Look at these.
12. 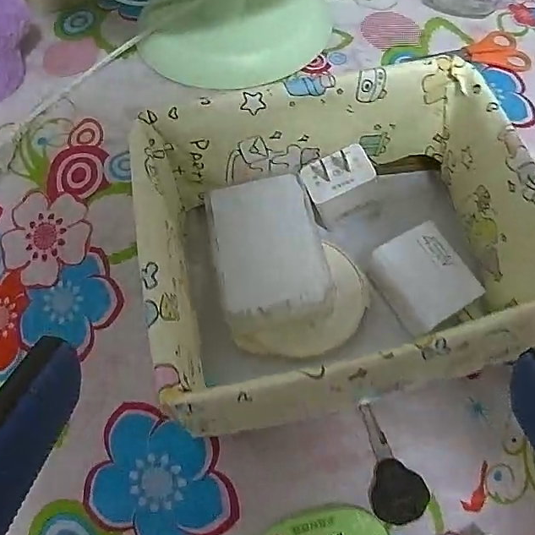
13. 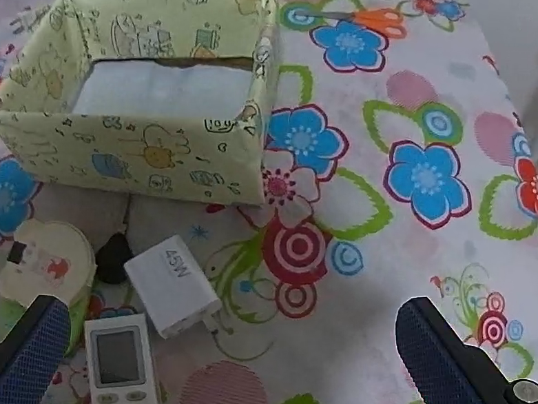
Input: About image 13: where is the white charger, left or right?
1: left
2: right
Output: 1
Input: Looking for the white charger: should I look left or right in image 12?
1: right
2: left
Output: 1
